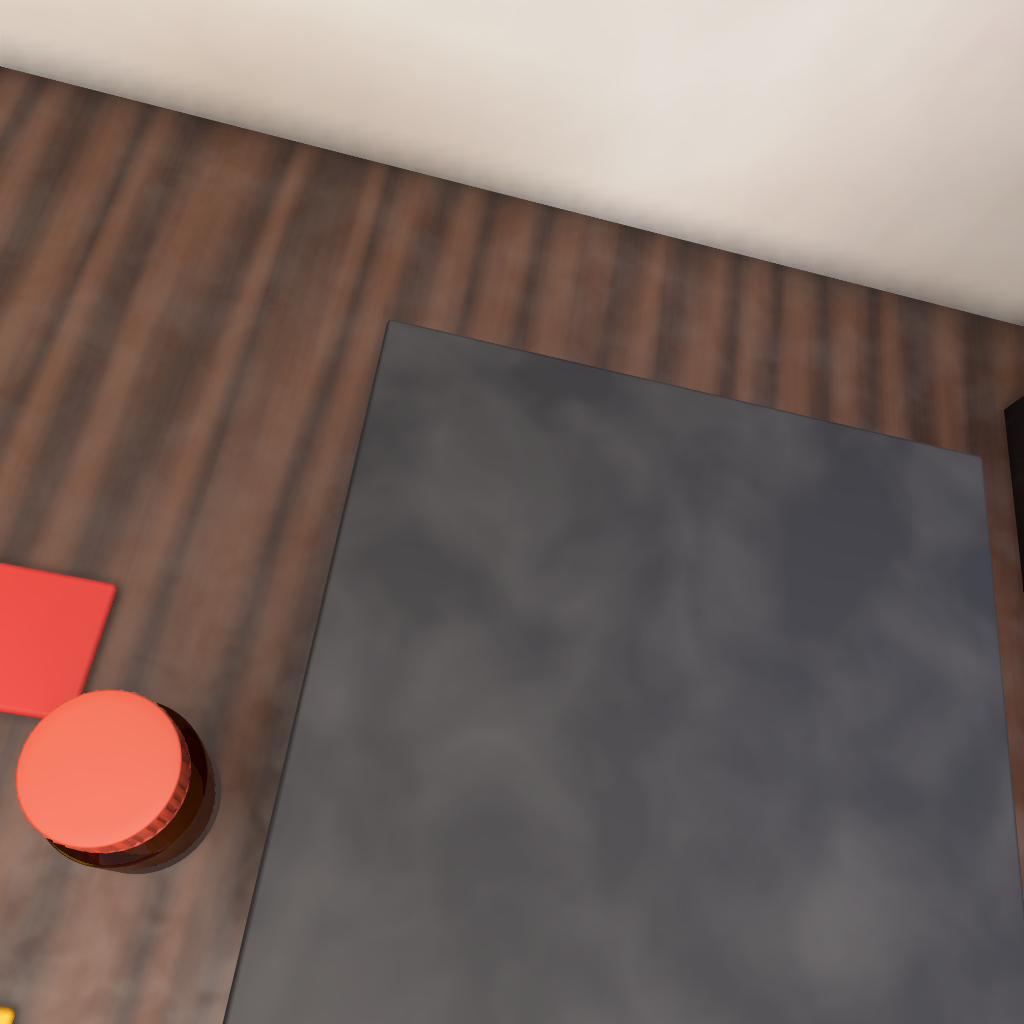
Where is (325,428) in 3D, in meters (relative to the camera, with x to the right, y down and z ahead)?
(-0.136, -0.061, 0.667)

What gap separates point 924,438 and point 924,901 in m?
0.554

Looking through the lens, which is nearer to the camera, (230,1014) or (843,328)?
(230,1014)

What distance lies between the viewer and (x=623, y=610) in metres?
0.319

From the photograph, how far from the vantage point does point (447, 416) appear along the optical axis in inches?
13.21

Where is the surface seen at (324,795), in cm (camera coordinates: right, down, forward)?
(-5.7, 8.6, 27.6)

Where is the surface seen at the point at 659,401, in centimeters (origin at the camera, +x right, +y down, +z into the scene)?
(5.8, -4.3, 35.7)

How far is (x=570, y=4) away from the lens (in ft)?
2.041

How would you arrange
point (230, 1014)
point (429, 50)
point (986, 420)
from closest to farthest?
point (230, 1014)
point (429, 50)
point (986, 420)

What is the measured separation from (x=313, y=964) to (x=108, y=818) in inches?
7.87

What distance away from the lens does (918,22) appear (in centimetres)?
60.1

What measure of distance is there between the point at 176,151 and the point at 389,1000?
0.684m

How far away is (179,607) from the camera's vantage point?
59.5 cm

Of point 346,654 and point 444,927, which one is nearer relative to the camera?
point 444,927

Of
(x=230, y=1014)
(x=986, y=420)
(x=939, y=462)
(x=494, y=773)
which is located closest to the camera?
(x=230, y=1014)

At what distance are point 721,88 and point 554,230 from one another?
0.585ft

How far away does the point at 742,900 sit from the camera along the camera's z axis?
28.8 centimetres

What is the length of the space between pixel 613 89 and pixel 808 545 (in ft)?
1.536

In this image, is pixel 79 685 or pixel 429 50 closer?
pixel 79 685

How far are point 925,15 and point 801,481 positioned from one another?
0.424 m

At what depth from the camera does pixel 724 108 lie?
2.233 feet

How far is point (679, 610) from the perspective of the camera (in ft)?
1.062

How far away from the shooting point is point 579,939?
274 millimetres
